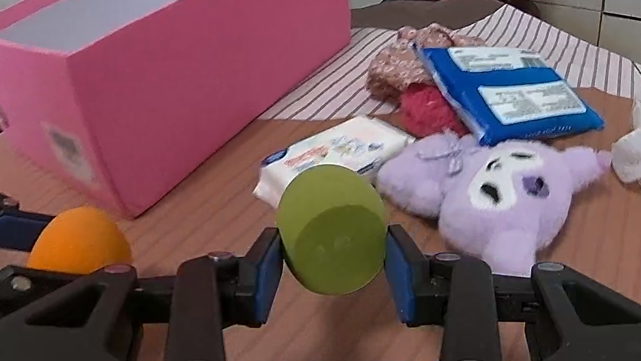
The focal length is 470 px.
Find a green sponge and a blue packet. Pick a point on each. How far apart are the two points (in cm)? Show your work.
Green sponge: at (330, 236), depth ≈ 13.0 cm
Blue packet: at (508, 90), depth ≈ 28.0 cm
Difference across the image ≈ 12.5 cm
Depth difference = 28.0 - 13.0 = 15.0 cm
Total distance = √(difference across the image² + depth difference²) = √(12.5² + 15.0²) = 19.5 cm
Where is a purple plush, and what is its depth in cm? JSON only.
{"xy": [493, 192], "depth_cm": 20.7}
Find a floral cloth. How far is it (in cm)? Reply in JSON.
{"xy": [397, 58], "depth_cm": 32.6}
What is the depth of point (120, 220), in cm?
26.3
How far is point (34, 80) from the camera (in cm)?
23.1
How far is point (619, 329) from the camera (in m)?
0.063
